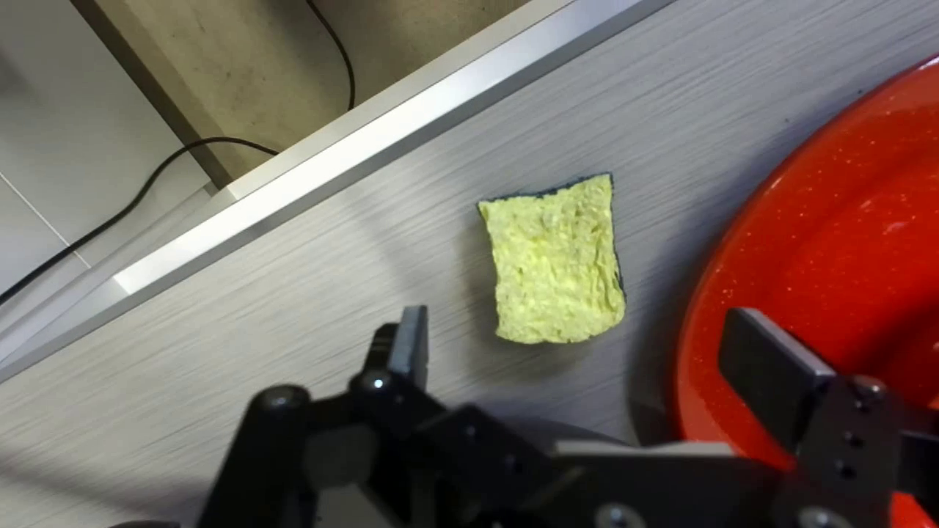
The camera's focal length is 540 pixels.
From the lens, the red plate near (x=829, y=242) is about 21.5 cm away.
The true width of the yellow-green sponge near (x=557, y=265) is 4.8 cm.
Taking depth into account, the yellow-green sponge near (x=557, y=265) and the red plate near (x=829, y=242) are 10.9 cm apart.
